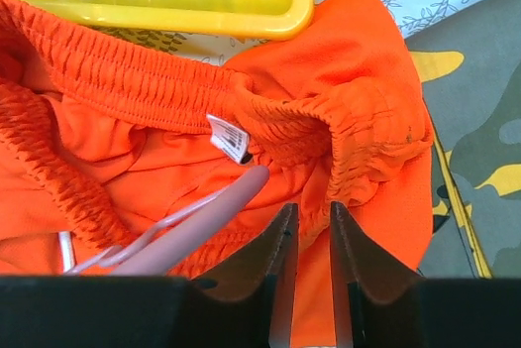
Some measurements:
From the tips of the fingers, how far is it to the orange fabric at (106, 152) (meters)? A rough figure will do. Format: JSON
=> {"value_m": 0.15}
